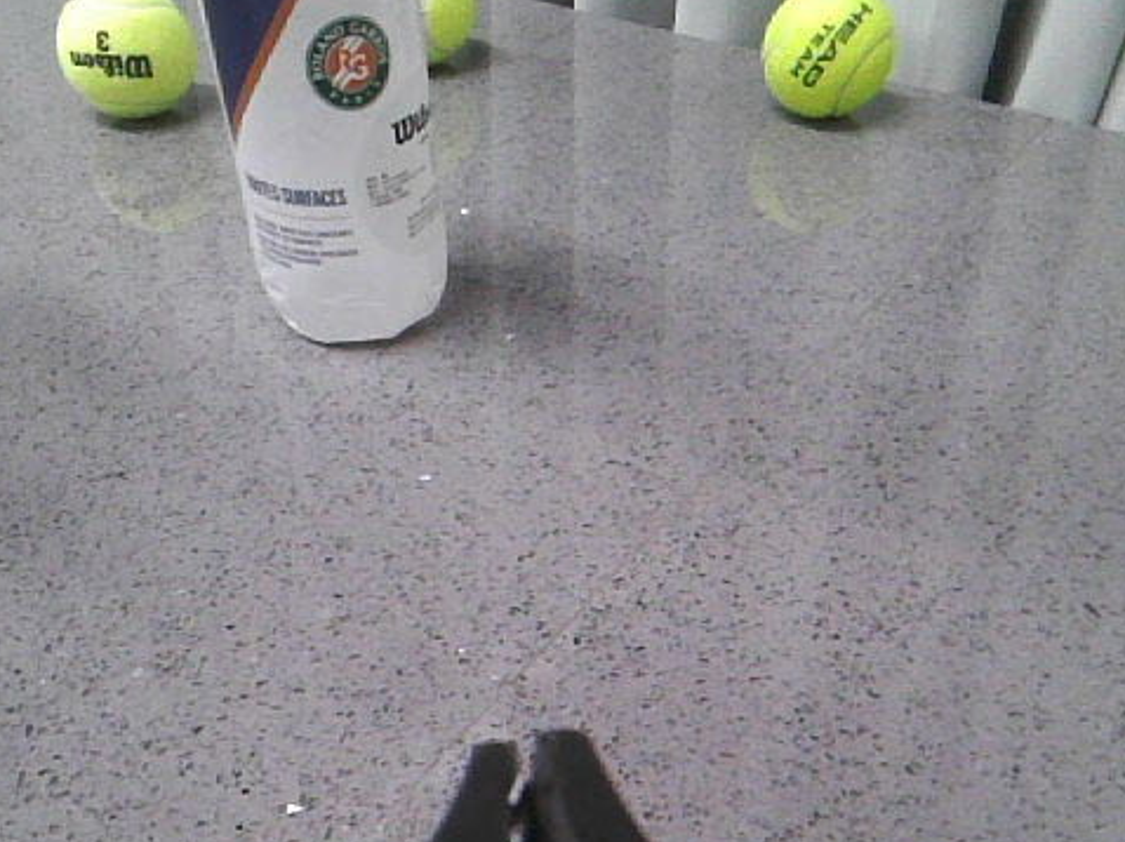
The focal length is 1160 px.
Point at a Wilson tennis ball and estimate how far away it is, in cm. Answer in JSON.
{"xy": [831, 36], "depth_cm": 57.1}
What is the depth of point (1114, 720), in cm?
31.4
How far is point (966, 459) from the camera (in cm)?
39.9
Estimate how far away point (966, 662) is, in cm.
33.0
